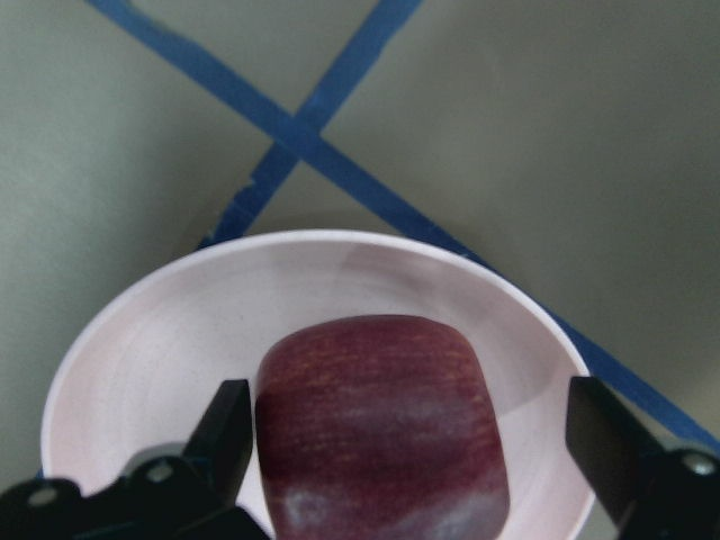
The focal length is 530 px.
What is the lateral distance, with direction, from the gripper tips to the dark red apple? left 0.8 cm
What is the lateral distance, with direction, from the gripper tips to the plate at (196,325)? left 7.3 cm
Say the depth of the dark red apple. 13.2 cm
